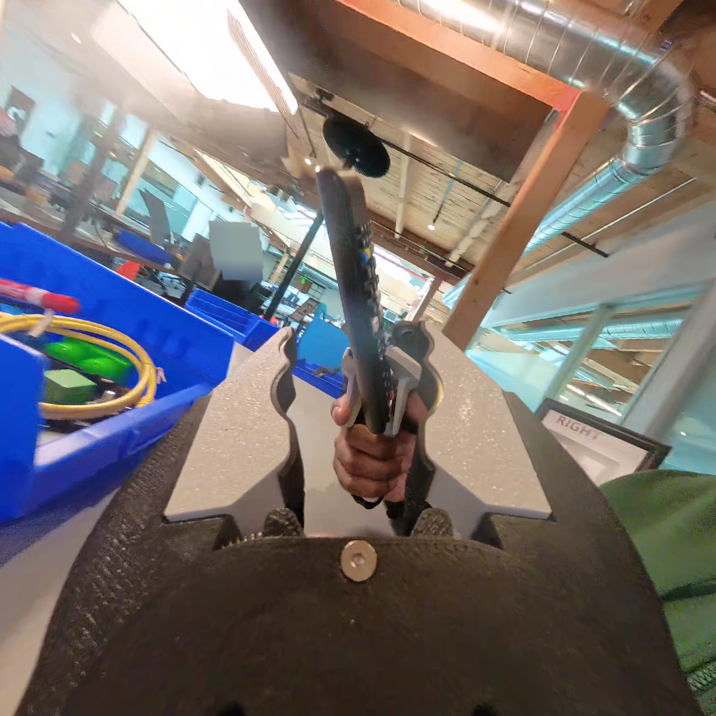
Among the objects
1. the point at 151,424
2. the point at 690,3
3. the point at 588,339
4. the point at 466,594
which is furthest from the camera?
the point at 588,339

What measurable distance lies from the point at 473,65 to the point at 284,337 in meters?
2.663

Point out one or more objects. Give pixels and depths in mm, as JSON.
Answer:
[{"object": "remote", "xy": [358, 310], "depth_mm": 152}]

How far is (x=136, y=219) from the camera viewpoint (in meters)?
4.501

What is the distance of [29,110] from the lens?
4.028 m

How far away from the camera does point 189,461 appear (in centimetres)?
7.1

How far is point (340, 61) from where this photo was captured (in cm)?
203.7

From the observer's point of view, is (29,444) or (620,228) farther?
(620,228)

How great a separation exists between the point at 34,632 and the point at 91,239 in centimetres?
230.9

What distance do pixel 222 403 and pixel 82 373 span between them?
0.268 metres

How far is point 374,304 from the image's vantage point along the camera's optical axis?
16.1 cm

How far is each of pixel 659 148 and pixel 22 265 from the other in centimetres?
245.8

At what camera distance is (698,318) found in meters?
1.821

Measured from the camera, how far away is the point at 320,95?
3402mm

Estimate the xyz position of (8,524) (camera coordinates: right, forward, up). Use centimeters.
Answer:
(-18.0, 15.5, -8.6)

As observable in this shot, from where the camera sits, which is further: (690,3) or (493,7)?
(690,3)

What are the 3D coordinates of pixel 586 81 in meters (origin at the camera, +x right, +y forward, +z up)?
(1.100, 1.444, 1.327)

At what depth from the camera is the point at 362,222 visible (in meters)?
0.131
